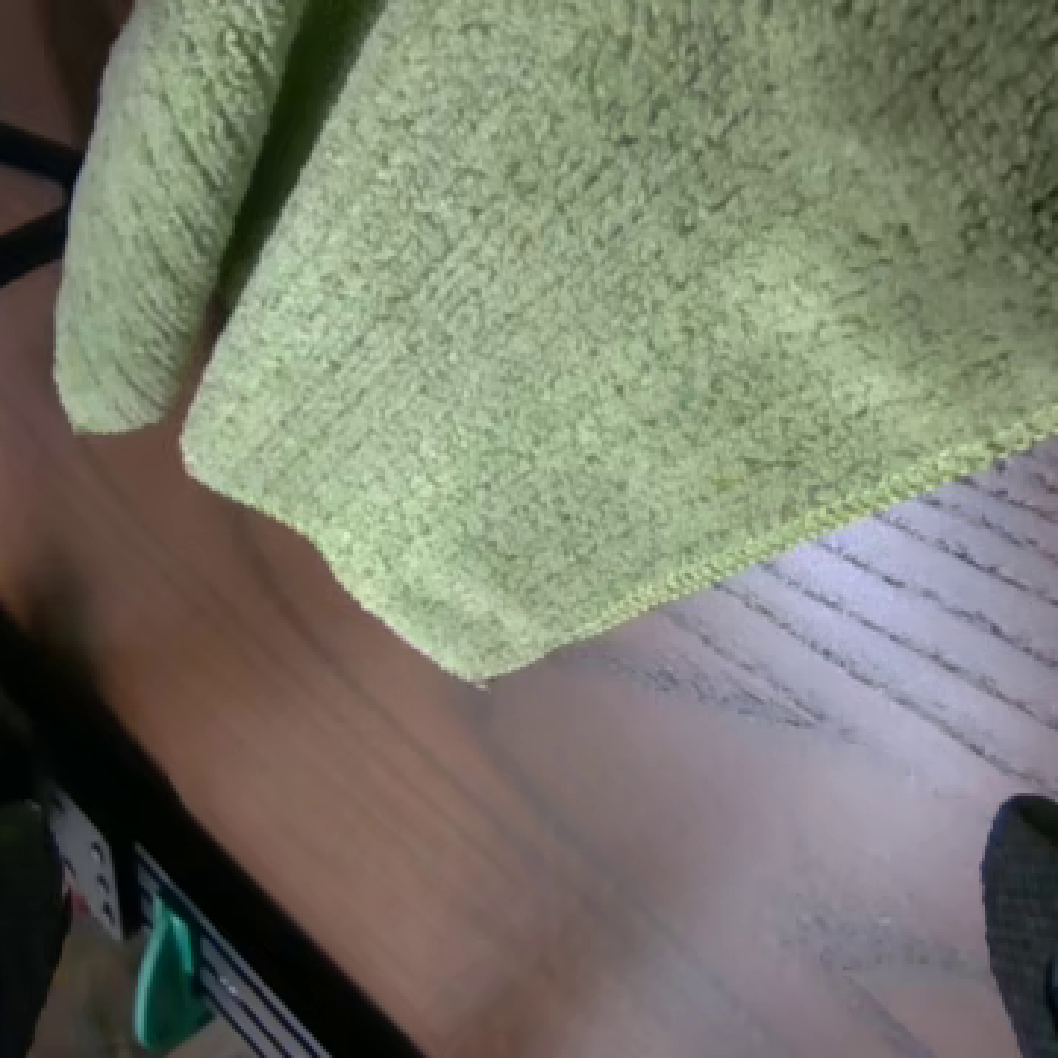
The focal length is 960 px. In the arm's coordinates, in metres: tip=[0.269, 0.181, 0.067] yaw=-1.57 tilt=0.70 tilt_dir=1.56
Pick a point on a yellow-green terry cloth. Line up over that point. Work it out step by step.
Yellow-green terry cloth: pixel (674, 265)
Going straight down, the gripper lands at: (835, 590)
Offset right in the image: about -0.021 m
Offset up in the image: about 0.051 m
Image right, in the arm's axes = (cos(yaw), sin(yaw)) = (cos(-1.57), sin(-1.57)) = (0.001, -1.000)
Image up, in the arm's axes = (-sin(yaw), cos(yaw)) = (1.000, 0.001)
Move = offset right * image right + offset up * image up = -0.021 * (0.001, -1.000) + 0.051 * (1.000, 0.001) = (0.051, 0.021) m
New position = tip + move = (0.269, 0.181) + (0.051, 0.021) = (0.320, 0.202) m
Length of the move = sqrt(0.051^2 + 0.021^2) = 0.055 m
Already lined up (within 0.02 m)? 0.055 >= 0.02, so no
